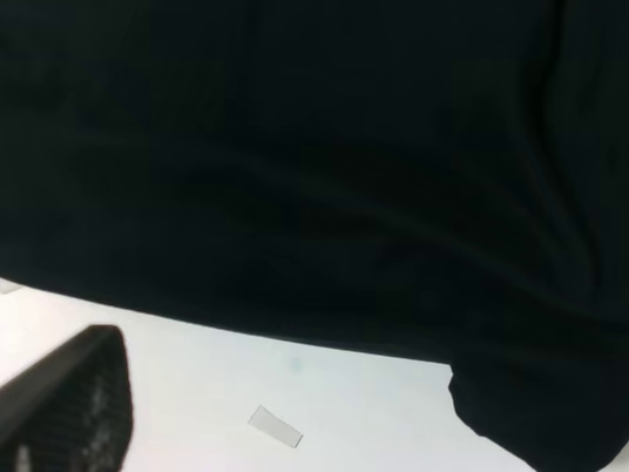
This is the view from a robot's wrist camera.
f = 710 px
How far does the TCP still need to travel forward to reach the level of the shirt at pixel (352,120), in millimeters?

249 mm

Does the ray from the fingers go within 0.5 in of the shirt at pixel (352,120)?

no

